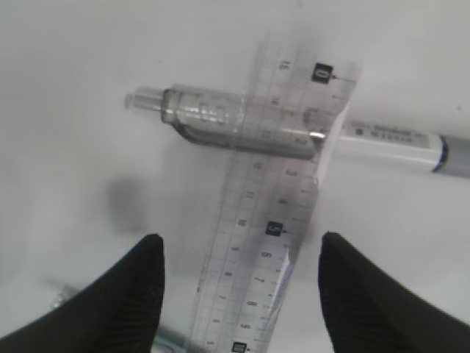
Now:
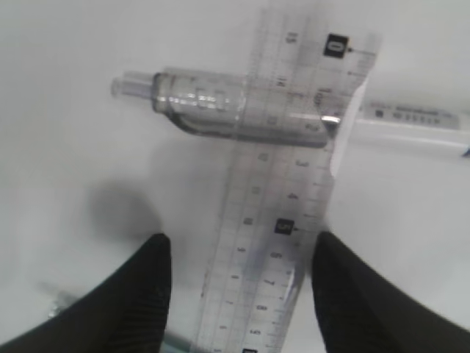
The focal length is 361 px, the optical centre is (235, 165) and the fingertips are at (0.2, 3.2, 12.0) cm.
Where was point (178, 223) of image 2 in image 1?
[178, 221]
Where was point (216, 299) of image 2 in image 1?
[210, 294]
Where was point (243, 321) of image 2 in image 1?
[235, 315]
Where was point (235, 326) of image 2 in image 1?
[227, 321]
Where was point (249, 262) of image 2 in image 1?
[242, 260]
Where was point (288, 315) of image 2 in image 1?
[277, 311]
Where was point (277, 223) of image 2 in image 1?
[268, 226]
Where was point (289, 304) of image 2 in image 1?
[278, 300]
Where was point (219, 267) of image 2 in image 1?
[214, 264]
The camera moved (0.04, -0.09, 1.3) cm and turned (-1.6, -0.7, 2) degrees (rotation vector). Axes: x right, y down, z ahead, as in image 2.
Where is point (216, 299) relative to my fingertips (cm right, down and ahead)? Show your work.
Match in image 1: (210, 294)
Lens distortion: small
With the camera's turn undone = (210, 294) rotated by (1.6, 0.7, -2) degrees = (219, 283)
Disparity in y = 283 - 299 = -16 px
Pixels from centre = 283 - 165 = 118 px
Depth = (focal length · move down - pixels from centre · move ahead) / disparity = (361 · (-0.09) - 118 · 1.3) / (-16) = (-32.49 - 153.4) / (-16) = -185.89 / (-16) = 11.6 cm
Right of the camera = (x - centre x) · depth / focal length = (216 - 235) · 11.6 / 361 = -0.6 cm
Down from the camera = (y - centre y) · depth / focal length = (299 - 165) · 11.6 / 361 = 4.3 cm
From the fingertips = (right, down, depth) - fingertips = (-0.6, 4.3, 11.6) - (0.2, 3.2, 12.0) = (-0.8, 1.1, -0.4) cm
Would closing now pinch that exact spot? yes
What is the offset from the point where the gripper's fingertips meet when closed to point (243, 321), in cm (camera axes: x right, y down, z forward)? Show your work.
Match in image 1: (235, 315)
Lens distortion: small
With the camera's turn undone = (235, 315) rotated by (1.6, 0.7, -2) degrees = (244, 303)
Disparity in y = 303 - 321 = -18 px
Pixels from centre = 303 - 165 = 138 px
Depth = (focal length · move down - pixels from centre · move ahead) / disparity = (361 · (-0.09) - 138 · 1.3) / (-18) = (-32.49 - 179.4) / (-18) = -211.89 / (-18) = 11.8 cm
Right of the camera = (x - centre x) · depth / focal length = (243 - 235) · 11.8 / 361 = 0.3 cm
Down from the camera = (y - centre y) · depth / focal length = (321 - 165) · 11.8 / 361 = 5.1 cm
From the fingertips = (right, down, depth) - fingertips = (0.3, 5.1, 11.8) - (0.2, 3.2, 12.0) = (0.1, 1.9, -0.2) cm
Would closing now pinch that exact spot? maybe
